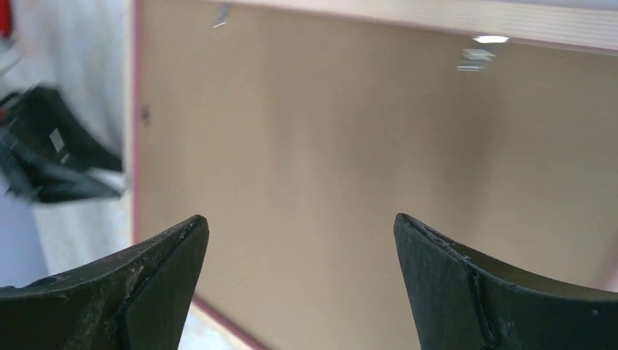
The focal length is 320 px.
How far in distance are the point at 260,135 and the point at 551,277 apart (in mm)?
228

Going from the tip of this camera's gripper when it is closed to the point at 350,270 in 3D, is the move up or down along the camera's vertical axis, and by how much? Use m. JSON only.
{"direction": "down", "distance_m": 0.055}

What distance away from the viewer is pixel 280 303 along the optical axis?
299 millimetres

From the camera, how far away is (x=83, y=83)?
413mm

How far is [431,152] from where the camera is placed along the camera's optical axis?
20.5 cm

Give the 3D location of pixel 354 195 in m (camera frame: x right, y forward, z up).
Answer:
(0.034, 0.240, -0.014)

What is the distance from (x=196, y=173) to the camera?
329 mm

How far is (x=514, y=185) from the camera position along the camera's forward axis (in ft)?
0.604

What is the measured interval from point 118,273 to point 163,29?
0.305 meters

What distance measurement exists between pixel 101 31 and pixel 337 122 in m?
0.326

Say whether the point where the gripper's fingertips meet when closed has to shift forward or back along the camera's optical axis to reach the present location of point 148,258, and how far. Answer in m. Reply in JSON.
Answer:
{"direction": "back", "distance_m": 0.057}

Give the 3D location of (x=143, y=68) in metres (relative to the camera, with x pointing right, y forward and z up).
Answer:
(-0.181, 0.341, 0.118)

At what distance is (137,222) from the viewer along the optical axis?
0.411 metres

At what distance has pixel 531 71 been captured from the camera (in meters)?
0.169

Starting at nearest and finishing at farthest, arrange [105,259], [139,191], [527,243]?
[105,259]
[527,243]
[139,191]

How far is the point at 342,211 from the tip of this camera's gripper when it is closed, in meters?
0.103

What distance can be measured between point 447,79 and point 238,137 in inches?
7.07

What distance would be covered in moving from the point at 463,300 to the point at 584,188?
0.137 meters

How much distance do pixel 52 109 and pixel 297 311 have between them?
0.321 metres

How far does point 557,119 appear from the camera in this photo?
168 millimetres

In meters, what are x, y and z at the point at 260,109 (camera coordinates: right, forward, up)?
(-0.042, 0.269, 0.058)

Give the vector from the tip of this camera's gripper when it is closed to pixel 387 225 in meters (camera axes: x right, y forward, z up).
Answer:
(0.061, 0.081, -0.015)

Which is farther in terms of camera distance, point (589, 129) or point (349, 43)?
point (349, 43)

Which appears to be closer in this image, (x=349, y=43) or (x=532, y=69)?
(x=532, y=69)

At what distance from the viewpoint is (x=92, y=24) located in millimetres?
374

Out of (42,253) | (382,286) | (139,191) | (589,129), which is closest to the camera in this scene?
(589,129)

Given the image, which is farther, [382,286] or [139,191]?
[139,191]
